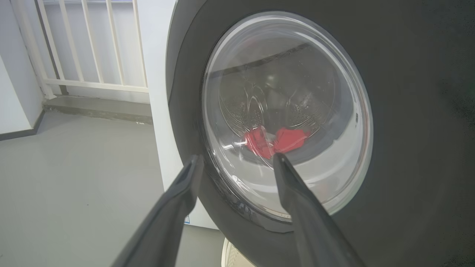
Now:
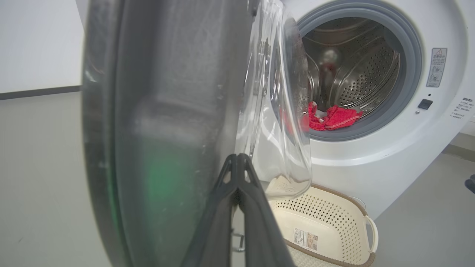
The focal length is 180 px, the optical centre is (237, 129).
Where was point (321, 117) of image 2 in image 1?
[271, 141]
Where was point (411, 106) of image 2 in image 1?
[353, 121]
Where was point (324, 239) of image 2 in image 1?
out of view
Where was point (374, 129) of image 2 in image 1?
[324, 148]
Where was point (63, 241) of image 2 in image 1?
out of view
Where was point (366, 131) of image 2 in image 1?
[316, 152]
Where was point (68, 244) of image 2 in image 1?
out of view
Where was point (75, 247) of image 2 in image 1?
out of view
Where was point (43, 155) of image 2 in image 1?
out of view
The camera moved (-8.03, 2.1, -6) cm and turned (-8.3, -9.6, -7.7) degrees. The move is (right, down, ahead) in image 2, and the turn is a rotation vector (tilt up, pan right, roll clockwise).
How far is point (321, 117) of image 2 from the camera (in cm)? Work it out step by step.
Same point in image 1: (271, 141)
Lens distortion: small
With the camera's turn undone = (271, 141) rotated by (8.3, 9.6, 7.7) degrees = (303, 122)
Parallax in x = 303 - 321 = -18 px
Pixels from centre = 303 - 237 = 66 px
Depth = (focal length * move right - pixels from centre * move ahead) / parallax = (180 * (-8.03) - 66 * (-6)) / (-18) = (-1445.4 - (-396)) / (-18) = -1049.4 / (-18) = 58.3 cm
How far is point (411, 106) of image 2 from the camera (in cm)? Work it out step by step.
Same point in image 1: (353, 121)
Lens distortion: too large to triangulate
Depth by eye: about 40.2 cm
